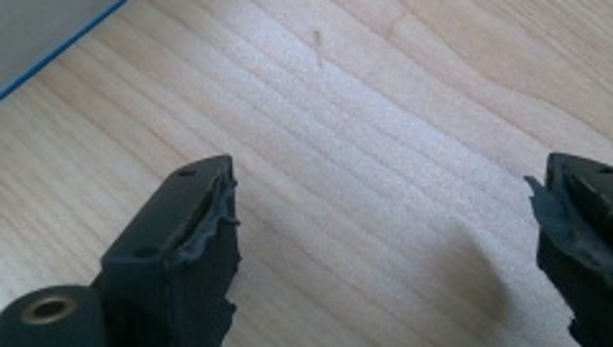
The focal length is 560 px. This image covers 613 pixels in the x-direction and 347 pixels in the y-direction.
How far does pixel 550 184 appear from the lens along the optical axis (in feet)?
0.309

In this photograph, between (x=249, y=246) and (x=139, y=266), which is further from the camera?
(x=249, y=246)

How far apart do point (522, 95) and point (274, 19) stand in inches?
2.40

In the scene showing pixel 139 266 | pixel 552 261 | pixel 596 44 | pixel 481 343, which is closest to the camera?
pixel 139 266

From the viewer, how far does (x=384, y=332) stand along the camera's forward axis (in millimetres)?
107

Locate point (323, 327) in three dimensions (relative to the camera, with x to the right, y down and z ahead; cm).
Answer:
(0.3, 2.9, 10.7)

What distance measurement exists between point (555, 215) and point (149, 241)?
0.061 m

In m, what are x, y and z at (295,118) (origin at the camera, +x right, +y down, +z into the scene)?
(-0.002, -0.012, 0.120)

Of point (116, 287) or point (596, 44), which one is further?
point (596, 44)

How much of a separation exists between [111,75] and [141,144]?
17 mm

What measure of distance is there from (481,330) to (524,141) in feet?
0.144

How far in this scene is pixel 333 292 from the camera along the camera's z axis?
0.109m

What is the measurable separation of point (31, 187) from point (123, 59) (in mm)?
32

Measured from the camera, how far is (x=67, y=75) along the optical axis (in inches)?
4.66

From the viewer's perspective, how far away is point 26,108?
0.115 metres

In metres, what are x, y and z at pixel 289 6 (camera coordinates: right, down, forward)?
(-0.004, -0.039, 0.129)

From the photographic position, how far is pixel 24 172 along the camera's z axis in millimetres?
111

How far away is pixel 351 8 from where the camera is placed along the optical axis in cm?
13.1

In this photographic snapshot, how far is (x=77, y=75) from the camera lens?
119 mm

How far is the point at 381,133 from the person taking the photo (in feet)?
0.396

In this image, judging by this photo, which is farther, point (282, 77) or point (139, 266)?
point (282, 77)

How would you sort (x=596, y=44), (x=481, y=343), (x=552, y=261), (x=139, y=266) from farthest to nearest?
(x=596, y=44), (x=481, y=343), (x=552, y=261), (x=139, y=266)

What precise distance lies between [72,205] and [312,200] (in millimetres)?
46
